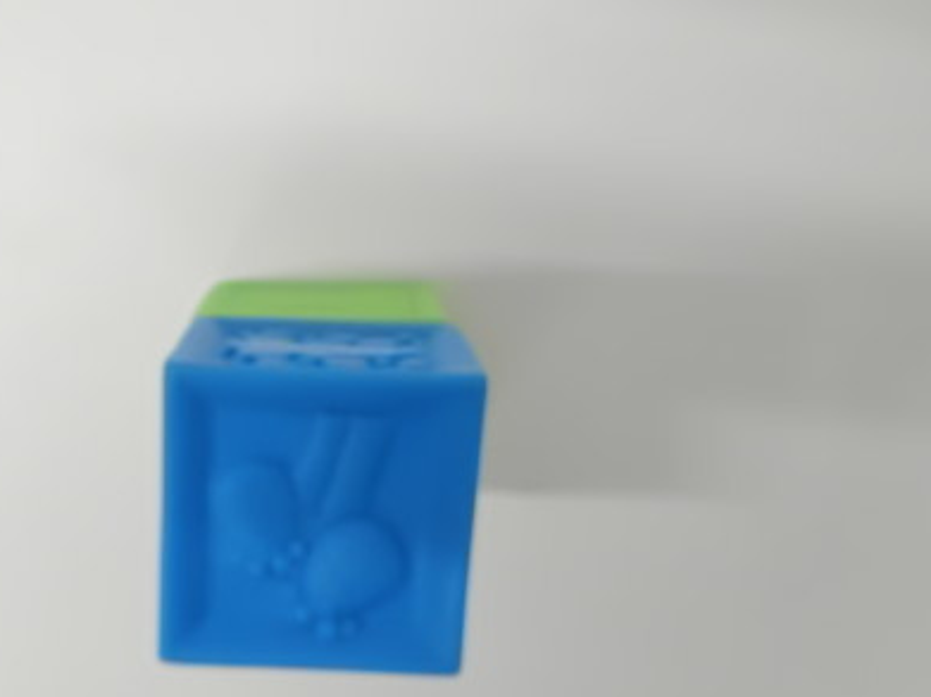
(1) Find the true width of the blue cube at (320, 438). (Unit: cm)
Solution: I'd estimate 5.2 cm.
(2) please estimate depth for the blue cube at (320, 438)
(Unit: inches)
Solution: That's 7.9 in.
